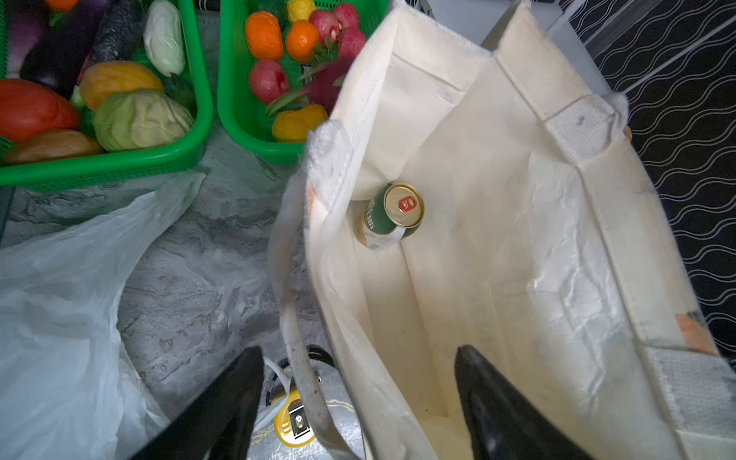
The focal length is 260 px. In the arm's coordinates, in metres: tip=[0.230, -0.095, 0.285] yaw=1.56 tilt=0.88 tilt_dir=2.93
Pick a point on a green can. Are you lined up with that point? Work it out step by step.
Green can: pixel (392, 216)
Spot straight below the gripper: (311, 339)
Error right in the image ≈ 0.079 m
Error up in the image ≈ 0.126 m
Image right, in the arm's axes = (cos(yaw), sin(yaw)) = (cos(1.56), sin(1.56)) = (0.011, 1.000)
Image up, in the arm's axes = (-sin(yaw), cos(yaw)) = (-1.000, 0.011)
Move = error right × image right + error up × image up = 0.079 × (0.011, 1.000) + 0.126 × (-1.000, 0.011) = (-0.125, 0.080) m
Goal = tip + move = (0.230, -0.095) + (-0.125, 0.080) = (0.105, -0.015) m
Length of the move = √((-0.125)² + 0.080²) = 0.148 m
Lined up (within 0.02 m)? 0.148 ≥ 0.02, so no
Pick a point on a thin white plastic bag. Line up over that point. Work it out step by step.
Thin white plastic bag: pixel (78, 404)
Spot straight below the gripper: (311, 339)
Error right in the image ≈ -0.212 m
Error up in the image ≈ -0.049 m
Image right, in the arm's axes = (cos(yaw), sin(yaw)) = (cos(1.56), sin(1.56)) = (0.011, 1.000)
Image up, in the arm's axes = (-sin(yaw), cos(yaw)) = (-1.000, 0.011)
Move = error right × image right + error up × image up = -0.212 × (0.011, 1.000) + (-0.049) × (-1.000, 0.011) = (0.047, -0.213) m
Goal = tip + move = (0.230, -0.095) + (0.047, -0.213) = (0.277, -0.308) m
Length of the move = √(0.047² + (-0.213)²) = 0.218 m
Lined up already (within 0.02 m)? 0.218 ≥ 0.02, so no
